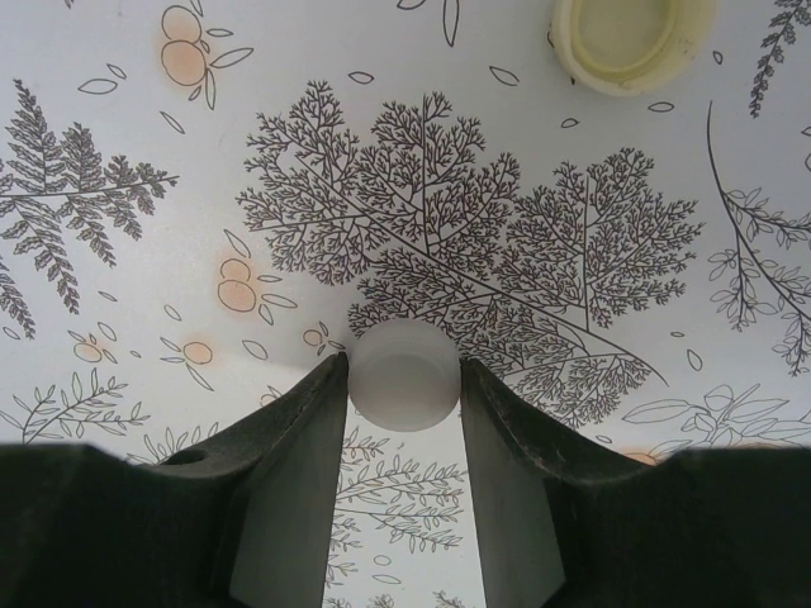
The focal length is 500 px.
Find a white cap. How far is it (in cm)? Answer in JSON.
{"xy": [403, 374], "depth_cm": 13.5}
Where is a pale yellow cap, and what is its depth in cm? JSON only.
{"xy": [631, 38], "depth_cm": 11.1}
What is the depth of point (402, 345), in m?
0.133
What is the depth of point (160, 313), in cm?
14.4
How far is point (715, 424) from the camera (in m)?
0.159
